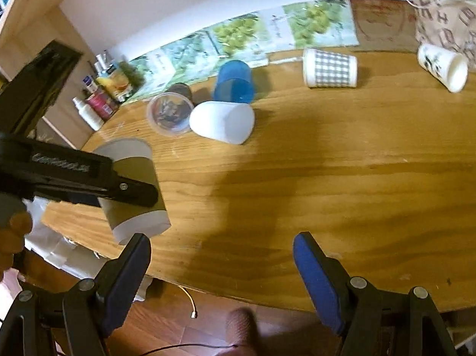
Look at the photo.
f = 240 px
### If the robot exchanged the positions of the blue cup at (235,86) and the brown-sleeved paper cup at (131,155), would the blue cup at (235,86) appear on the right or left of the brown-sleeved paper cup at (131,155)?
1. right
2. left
2

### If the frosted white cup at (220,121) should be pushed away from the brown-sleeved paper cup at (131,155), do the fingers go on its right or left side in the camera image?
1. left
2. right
1

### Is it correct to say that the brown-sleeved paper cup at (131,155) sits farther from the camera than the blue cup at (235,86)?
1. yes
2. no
2

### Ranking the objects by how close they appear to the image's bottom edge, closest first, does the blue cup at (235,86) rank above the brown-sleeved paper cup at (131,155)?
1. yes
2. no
2

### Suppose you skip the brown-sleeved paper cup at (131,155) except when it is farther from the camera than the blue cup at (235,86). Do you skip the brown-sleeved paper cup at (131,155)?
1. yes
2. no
1

